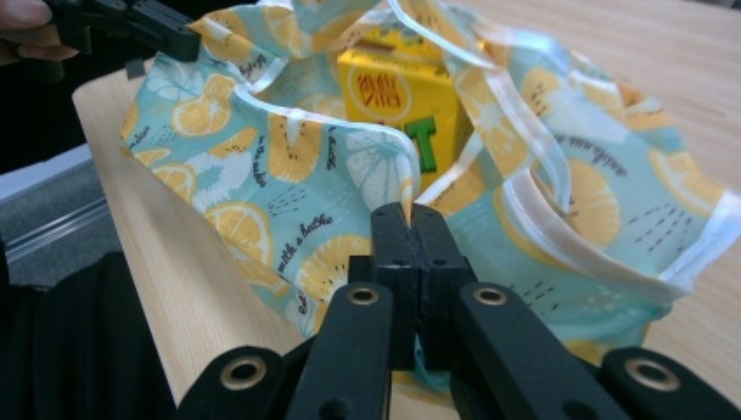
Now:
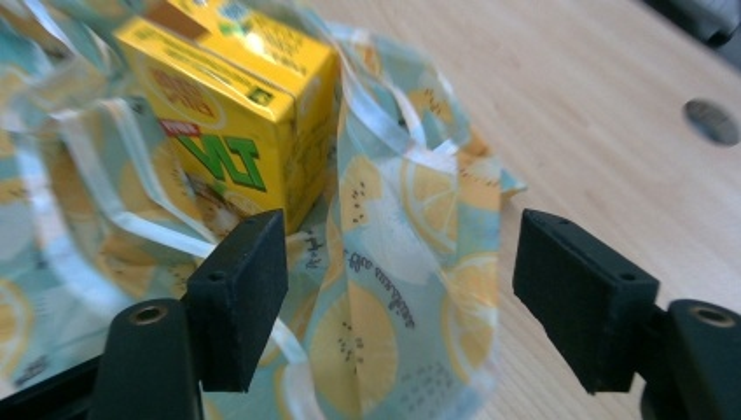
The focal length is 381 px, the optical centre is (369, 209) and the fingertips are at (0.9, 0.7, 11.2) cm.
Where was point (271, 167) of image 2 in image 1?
[446, 138]
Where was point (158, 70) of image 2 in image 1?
[364, 77]
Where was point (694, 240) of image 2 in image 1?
out of view
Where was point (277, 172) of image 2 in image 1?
[450, 142]
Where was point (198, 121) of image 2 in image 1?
[385, 116]
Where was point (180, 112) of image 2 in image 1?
[371, 114]
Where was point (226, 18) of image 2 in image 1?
[407, 37]
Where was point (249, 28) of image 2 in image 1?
[423, 40]
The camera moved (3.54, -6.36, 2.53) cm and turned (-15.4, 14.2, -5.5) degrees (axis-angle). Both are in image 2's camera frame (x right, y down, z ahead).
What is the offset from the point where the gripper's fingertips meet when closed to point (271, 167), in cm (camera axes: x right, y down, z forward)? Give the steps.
Match in image 1: (446, 138)
Lens distortion: small
Without the rotation = (446, 138) rotated by (15.4, -14.2, 5.5) degrees = (365, 30)
Disparity in y = 30 - 167 = -137 px
Pixels from centre = 30 - 209 = -179 px
Depth = (focal length · move down - pixels from centre · move ahead) / disparity = (381 · (-6.36) - (-179) · 2.53) / (-137) = (-2423.16 - (-452.87)) / (-137) = -1970.29 / (-137) = 14.4 cm
Right of the camera = (x - centre x) · depth / focal length = (271 - 369) · 14.4 / 381 = -3.7 cm
Down from the camera = (y - centre y) · depth / focal length = (167 - 209) · 14.4 / 381 = -1.6 cm
Offset = (right, down, depth) - fingertips = (-3.7, -1.6, 14.4) - (0.9, 0.7, 11.2) = (-4.6, -2.3, 3.2) cm
Between the fingers? no
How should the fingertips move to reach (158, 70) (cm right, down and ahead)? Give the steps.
Match in image 1: (364, 77)
Lens distortion: small
Without the rotation = (364, 77) rotated by (15.4, -14.2, 5.5) degrees = (280, -65)
Disparity in y = -65 - 70 = -135 px
Pixels from centre = -65 - 209 = -274 px
Depth = (focal length · move down - pixels from centre · move ahead) / disparity = (381 · (-6.36) - (-274) · 2.53) / (-135) = (-2423.16 - (-693.22)) / (-135) = -1729.94 / (-135) = 12.8 cm
Right of the camera = (x - centre x) · depth / focal length = (158 - 369) · 12.8 / 381 = -7.1 cm
Down from the camera = (y - centre y) · depth / focal length = (70 - 209) · 12.8 / 381 = -4.7 cm
Offset = (right, down, depth) - fingertips = (-7.1, -4.7, 12.8) - (0.9, 0.7, 11.2) = (-8.0, -5.4, 1.6) cm
Between the fingers? no
